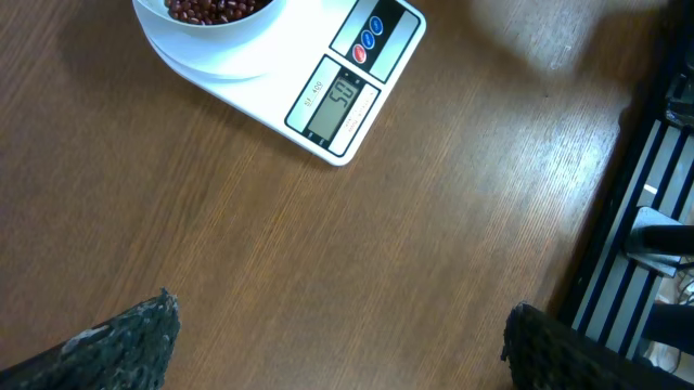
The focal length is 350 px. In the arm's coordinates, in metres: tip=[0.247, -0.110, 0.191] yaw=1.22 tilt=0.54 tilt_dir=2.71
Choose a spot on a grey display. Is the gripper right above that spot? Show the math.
Grey display: pixel (341, 95)
Going straight down, the gripper lands at: (334, 255)
Error right in the picture ≈ 0.003 m
Error up in the picture ≈ 0.132 m
Picture right, in the arm's axes = (cos(yaw), sin(yaw)) = (cos(1.22), sin(1.22)) = (0.344, 0.939)
Picture up, in the arm's axes = (-sin(yaw), cos(yaw)) = (-0.939, 0.344)
Move = error right × picture right + error up × picture up = 0.003 × (0.344, 0.939) + 0.132 × (-0.939, 0.344) = (-0.123, 0.048) m
New position = tip + move = (0.247, -0.110) + (-0.123, 0.048) = (0.124, -0.062) m
Distance to move = √((-0.123)² + 0.048²) = 0.132 m
Lined up (within 0.02 m)? 0.132 ≥ 0.02, so no
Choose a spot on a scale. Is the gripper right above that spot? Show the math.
Scale: pixel (309, 76)
Going straight down, the gripper lands at: (334, 255)
Error right in the picture ≈ -0.023 m
Error up in the picture ≈ 0.145 m
Picture right, in the arm's axes = (cos(yaw), sin(yaw)) = (cos(1.22), sin(1.22)) = (0.344, 0.939)
Picture up, in the arm's axes = (-sin(yaw), cos(yaw)) = (-0.939, 0.344)
Move = error right × picture right + error up × picture up = -0.023 × (0.344, 0.939) + 0.145 × (-0.939, 0.344) = (-0.144, 0.028) m
New position = tip + move = (0.247, -0.110) + (-0.144, 0.028) = (0.103, -0.082) m
Distance to move = √((-0.144)² + 0.028²) = 0.147 m
Lined up (within 0.02 m)? 0.147 ≥ 0.02, so no
